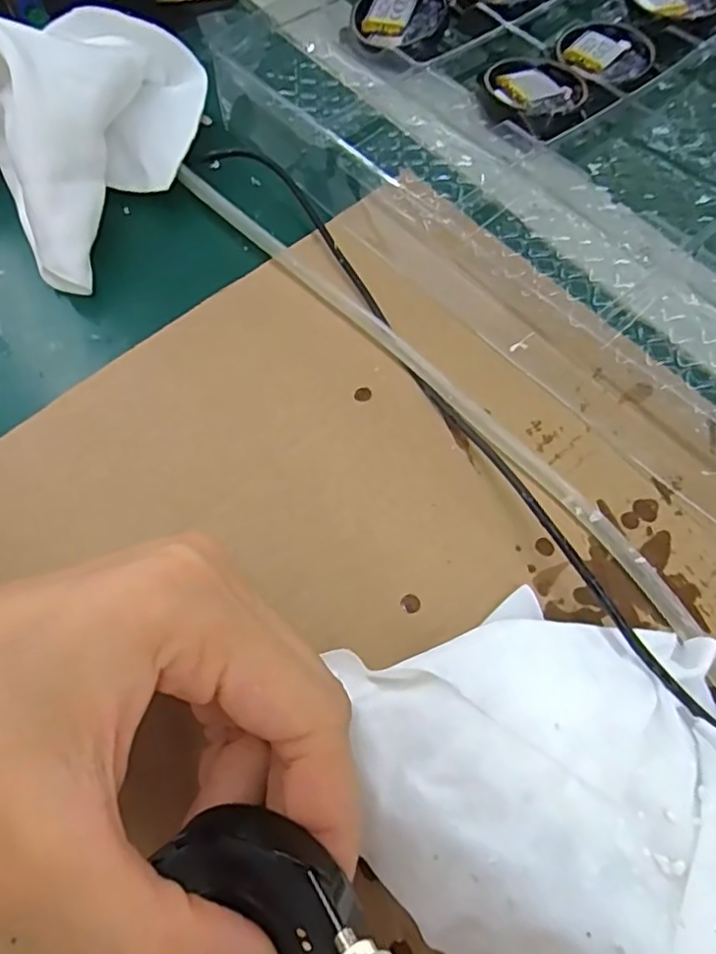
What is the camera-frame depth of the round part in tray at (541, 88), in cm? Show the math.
Edges: (481, 83), (588, 92)
Physical size across the view: about 4.8 cm
Apparent size = sqrt((588 - 481)^2 + (92 - 83)^2) = 107 px
Focal length: about 620 px
Depth = focal length * physical size / apparent size = 620 * 4.8 / 107 = 27.8 cm
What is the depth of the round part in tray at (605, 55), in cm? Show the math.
Edges: (563, 37), (650, 69)
Physical size across the view: about 4.4 cm
Apparent size = sqrt((650 - 563)^2 + (69 - 37)^2) = 93 px
Depth = focal length * physical size / apparent size = 620 * 4.4 / 93 = 29.3 cm
